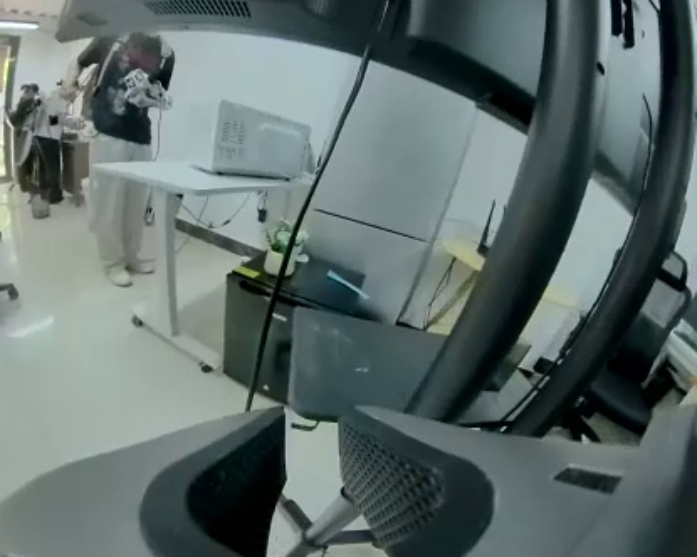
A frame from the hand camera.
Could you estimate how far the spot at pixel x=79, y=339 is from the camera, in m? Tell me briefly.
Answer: 0.744 metres.
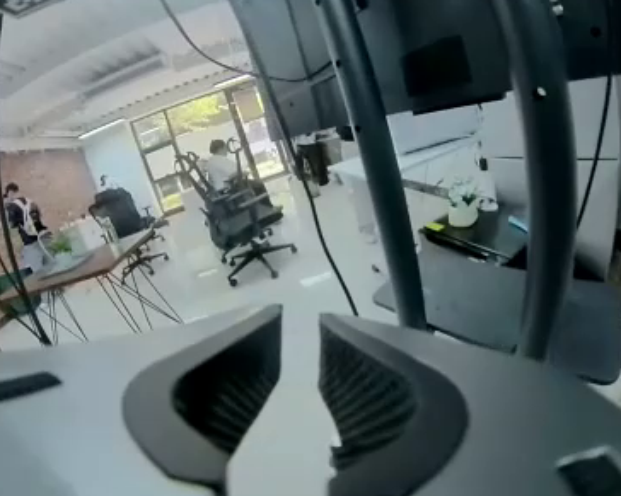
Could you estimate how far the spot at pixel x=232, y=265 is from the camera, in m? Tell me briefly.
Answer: 2.444 metres.
